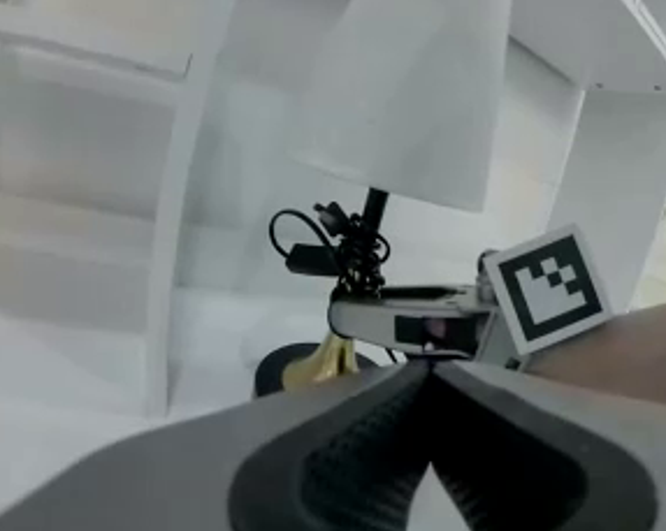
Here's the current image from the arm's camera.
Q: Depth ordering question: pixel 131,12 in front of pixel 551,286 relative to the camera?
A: nope
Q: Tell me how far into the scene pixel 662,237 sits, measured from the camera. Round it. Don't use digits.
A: thirty-five inches
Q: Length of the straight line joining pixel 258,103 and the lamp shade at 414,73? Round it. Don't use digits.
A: twelve inches
